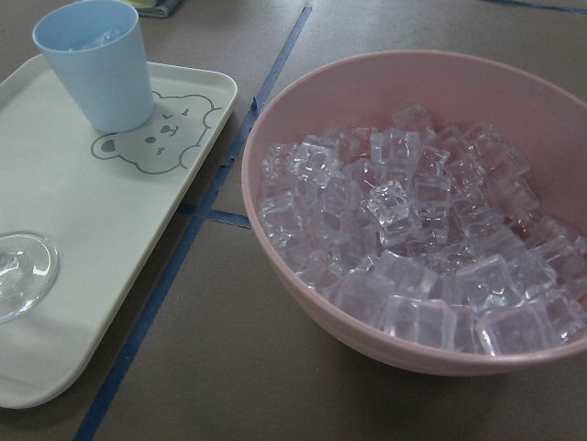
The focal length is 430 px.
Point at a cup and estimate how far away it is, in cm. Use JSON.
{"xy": [90, 40], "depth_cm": 35.1}
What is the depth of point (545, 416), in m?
0.228
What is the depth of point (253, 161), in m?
0.220
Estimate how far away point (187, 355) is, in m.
0.251
